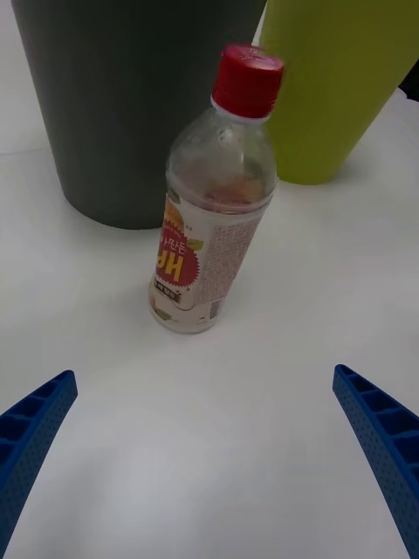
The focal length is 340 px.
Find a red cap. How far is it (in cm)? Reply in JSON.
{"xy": [243, 80], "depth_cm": 15.6}
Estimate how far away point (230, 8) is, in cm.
21.6
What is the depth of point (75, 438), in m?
0.238
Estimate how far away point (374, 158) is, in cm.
57.2
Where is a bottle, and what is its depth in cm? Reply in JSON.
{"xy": [218, 181], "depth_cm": 18.4}
